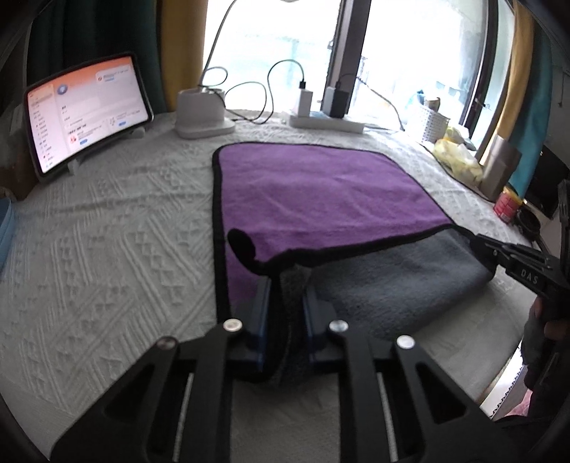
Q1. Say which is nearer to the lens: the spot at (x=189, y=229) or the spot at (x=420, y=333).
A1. spot at (x=420, y=333)

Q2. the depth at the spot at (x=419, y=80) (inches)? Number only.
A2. 22.9

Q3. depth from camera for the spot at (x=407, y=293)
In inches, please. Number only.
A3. 5.4

